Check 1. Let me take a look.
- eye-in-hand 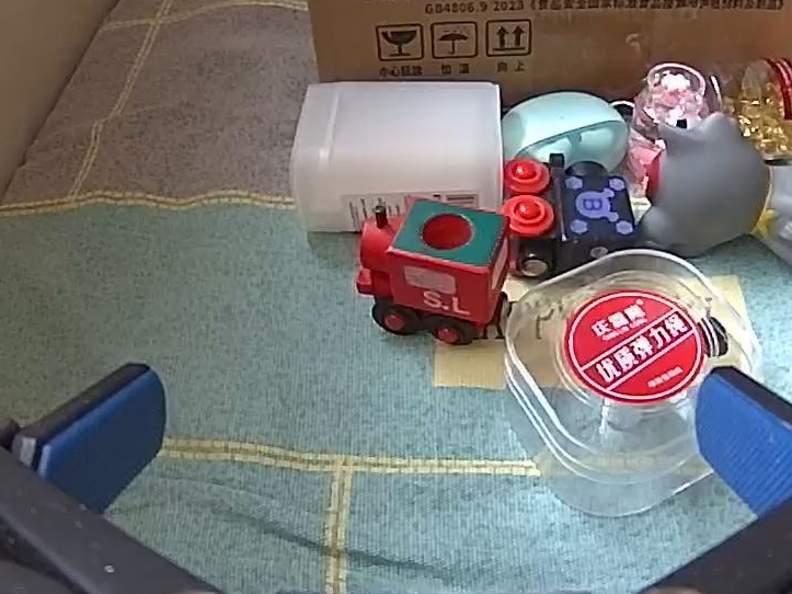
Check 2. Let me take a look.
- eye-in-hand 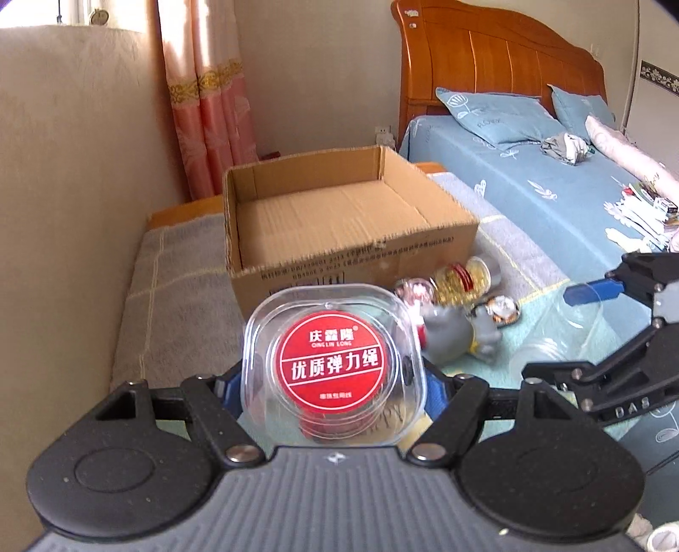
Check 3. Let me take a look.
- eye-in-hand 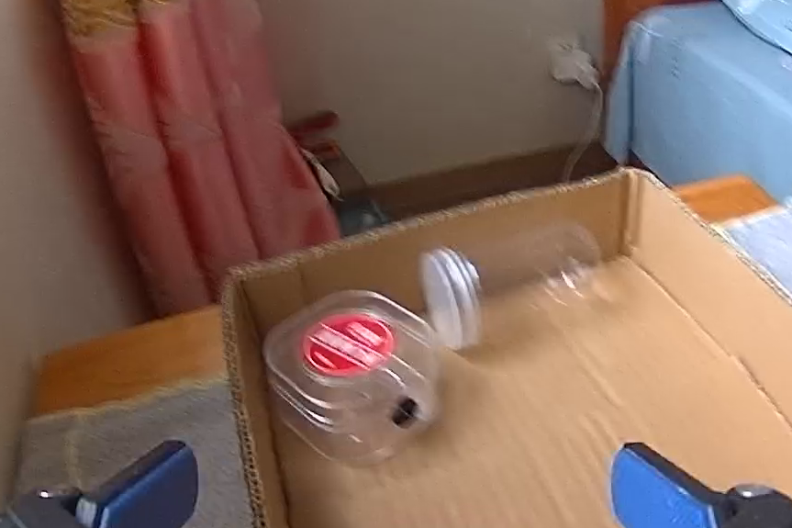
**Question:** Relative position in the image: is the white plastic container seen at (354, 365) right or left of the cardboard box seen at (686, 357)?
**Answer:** Left

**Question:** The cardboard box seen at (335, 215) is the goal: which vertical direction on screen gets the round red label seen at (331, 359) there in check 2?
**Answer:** Up

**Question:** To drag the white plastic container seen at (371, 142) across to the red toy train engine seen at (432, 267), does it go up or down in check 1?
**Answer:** Down

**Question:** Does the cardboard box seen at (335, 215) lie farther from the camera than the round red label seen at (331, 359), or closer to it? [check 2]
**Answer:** Farther

